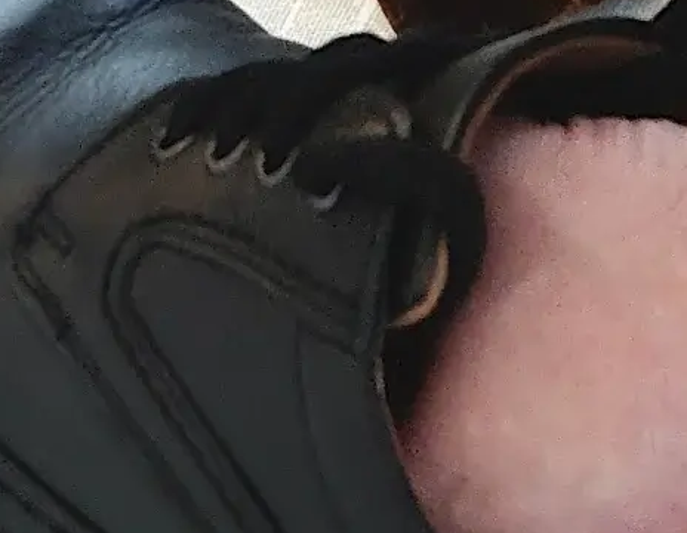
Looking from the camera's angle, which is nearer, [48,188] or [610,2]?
[48,188]

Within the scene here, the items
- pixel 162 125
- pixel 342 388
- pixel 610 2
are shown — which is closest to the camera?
pixel 342 388

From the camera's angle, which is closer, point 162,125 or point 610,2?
point 162,125

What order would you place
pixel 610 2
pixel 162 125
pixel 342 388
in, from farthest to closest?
1. pixel 610 2
2. pixel 162 125
3. pixel 342 388

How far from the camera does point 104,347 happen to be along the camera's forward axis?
0.49 metres

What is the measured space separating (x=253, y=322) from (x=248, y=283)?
13mm

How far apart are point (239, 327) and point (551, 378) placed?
0.09m

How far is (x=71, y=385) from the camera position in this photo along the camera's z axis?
1.65ft

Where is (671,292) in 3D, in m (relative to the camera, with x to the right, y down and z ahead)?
(0.09, 0.01, 0.44)

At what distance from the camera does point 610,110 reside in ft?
1.62

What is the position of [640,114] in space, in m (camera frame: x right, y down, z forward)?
(0.09, -0.05, 0.50)

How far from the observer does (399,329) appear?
0.46 m

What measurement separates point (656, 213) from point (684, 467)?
0.25ft

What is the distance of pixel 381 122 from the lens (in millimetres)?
453

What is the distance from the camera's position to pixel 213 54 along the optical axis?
0.56 metres

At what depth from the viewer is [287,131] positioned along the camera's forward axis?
1.55ft

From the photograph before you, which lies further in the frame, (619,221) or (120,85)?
(120,85)

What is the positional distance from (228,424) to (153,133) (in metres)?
0.11

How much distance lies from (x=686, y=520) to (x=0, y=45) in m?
0.30

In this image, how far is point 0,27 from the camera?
1.87 ft

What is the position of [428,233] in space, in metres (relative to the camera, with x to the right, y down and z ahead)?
(0.02, -0.01, 0.43)

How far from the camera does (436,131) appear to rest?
0.44 metres

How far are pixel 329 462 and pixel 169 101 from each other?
0.49 ft
